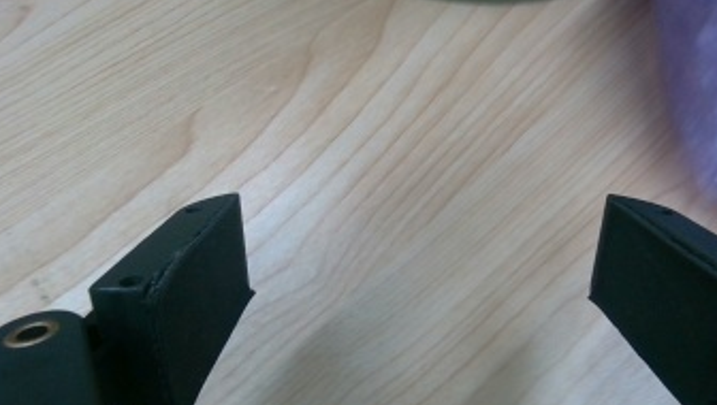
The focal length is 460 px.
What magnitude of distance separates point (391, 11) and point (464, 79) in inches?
1.77

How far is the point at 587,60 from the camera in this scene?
16.8cm

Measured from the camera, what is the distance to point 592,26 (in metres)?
0.18

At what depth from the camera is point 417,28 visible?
0.18 meters

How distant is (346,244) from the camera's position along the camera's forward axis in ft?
0.44

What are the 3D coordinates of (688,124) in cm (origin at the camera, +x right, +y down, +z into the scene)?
(10.8, -2.5, 14.5)

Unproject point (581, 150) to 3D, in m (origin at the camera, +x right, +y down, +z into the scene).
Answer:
(0.073, -0.017, 0.148)

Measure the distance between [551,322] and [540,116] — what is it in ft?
0.24

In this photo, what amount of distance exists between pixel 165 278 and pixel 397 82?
0.12m

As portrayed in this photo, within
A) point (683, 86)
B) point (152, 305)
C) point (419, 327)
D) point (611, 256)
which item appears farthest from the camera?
point (683, 86)

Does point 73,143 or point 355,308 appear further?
point 73,143

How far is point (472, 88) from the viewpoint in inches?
6.41

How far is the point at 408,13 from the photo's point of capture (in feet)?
0.60

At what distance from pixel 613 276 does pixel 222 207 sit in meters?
0.08

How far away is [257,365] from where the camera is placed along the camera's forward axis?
120 mm

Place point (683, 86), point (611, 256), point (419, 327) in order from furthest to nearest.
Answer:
point (683, 86) > point (419, 327) > point (611, 256)

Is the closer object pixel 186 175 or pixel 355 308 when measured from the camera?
pixel 355 308

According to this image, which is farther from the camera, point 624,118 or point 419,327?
point 624,118

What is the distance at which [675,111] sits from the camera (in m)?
0.15

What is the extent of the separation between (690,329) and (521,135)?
0.09 metres

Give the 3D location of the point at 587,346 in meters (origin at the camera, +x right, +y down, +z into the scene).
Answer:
(0.060, 0.038, 0.117)

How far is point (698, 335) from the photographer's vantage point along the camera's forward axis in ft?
0.23

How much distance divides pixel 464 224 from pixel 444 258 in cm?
1.3
